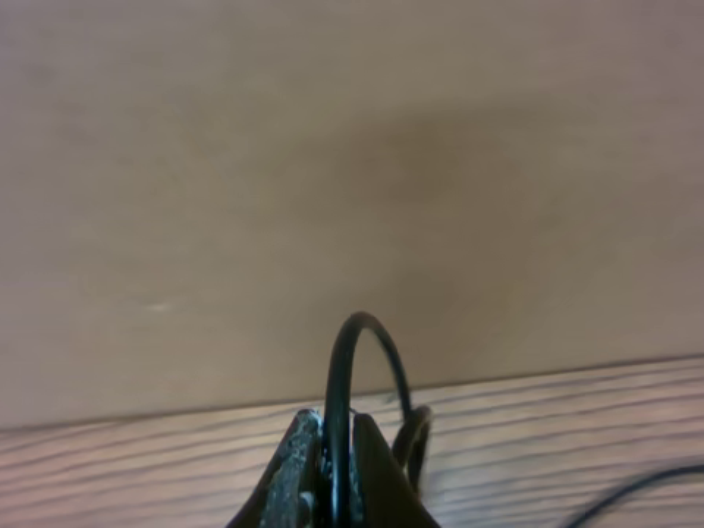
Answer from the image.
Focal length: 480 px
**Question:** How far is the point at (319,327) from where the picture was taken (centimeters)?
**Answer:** Approximately 24.2 cm.

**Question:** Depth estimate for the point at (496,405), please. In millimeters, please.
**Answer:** It's about 286 mm away.

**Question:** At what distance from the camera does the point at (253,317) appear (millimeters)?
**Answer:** Around 231 mm.

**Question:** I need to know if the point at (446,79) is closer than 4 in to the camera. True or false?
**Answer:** False

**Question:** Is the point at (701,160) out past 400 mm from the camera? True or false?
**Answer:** False

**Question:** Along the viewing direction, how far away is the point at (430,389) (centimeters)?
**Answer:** The camera is 29.7 cm from the point at (430,389).

